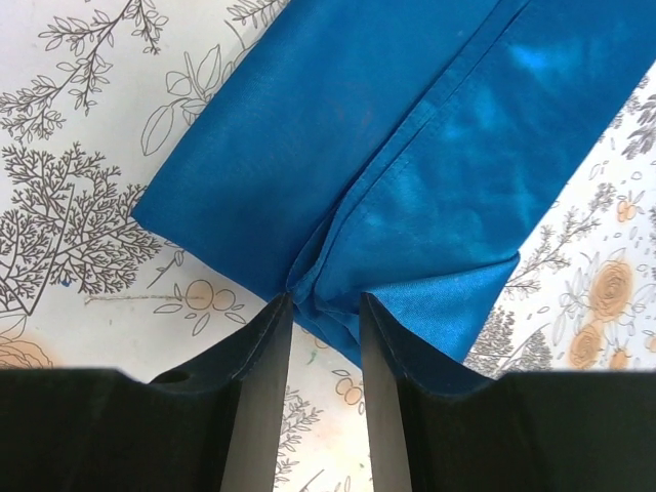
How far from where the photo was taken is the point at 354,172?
175mm

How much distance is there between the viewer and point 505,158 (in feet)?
0.65

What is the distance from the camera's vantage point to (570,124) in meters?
0.21

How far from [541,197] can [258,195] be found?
0.15 m

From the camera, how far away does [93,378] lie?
1.33 inches

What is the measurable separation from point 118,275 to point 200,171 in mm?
51

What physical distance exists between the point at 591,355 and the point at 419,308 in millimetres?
158

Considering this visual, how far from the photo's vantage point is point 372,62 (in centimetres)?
17.1

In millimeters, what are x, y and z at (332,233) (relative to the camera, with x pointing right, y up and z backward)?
(2, 7, -171)

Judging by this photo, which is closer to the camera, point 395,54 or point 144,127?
point 144,127

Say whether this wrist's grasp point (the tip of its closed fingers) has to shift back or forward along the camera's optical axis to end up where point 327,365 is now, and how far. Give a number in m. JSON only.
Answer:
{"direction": "forward", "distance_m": 0.043}

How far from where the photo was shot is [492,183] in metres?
0.20

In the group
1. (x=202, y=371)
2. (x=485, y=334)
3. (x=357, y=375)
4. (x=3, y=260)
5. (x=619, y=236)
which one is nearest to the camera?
(x=202, y=371)

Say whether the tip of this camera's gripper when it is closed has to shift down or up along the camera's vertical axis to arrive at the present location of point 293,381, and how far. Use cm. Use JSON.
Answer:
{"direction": "down", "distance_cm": 4.2}

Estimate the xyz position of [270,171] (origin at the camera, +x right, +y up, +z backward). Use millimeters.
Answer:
(-23, 32, -161)

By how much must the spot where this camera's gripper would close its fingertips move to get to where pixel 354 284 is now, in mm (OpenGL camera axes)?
(13, 4, -28)

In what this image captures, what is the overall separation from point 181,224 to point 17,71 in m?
0.07

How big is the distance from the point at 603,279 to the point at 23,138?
30.9cm

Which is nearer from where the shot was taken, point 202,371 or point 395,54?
point 202,371

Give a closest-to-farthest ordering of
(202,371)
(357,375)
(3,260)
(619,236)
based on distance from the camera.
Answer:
(202,371)
(3,260)
(357,375)
(619,236)

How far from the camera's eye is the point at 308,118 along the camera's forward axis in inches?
6.42

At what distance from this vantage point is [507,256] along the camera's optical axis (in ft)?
0.68

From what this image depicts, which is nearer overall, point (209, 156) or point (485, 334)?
point (209, 156)

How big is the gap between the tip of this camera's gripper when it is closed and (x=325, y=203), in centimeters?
4.5

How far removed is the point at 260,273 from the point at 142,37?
0.10 metres

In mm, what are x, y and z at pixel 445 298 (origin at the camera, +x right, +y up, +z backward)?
(55, -23, -190)

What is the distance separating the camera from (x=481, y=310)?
20.0cm
